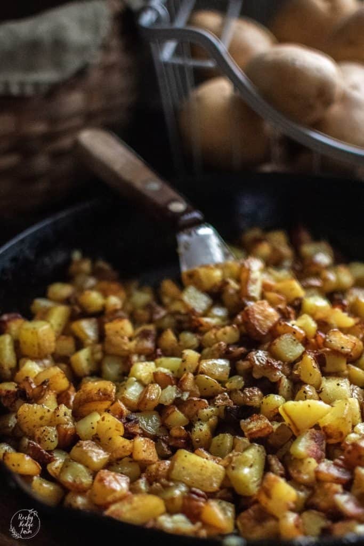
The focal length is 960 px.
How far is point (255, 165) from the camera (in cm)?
76.6
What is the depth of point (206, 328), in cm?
58.6
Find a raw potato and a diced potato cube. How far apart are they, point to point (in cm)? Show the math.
Raw potato: pixel (296, 81), depth: about 67.6 cm
Diced potato cube: pixel (137, 508), depth: about 45.8 cm
Gap across the image: about 26.6 cm
Depth gap = 67.6 - 45.8 = 21.8 cm
Distance = sqrt(gap across the image^2 + depth gap^2) = sqrt(26.6^2 + 21.8^2) = 34.4 cm
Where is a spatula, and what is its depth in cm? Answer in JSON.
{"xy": [152, 197], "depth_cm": 63.2}
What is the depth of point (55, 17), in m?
0.698
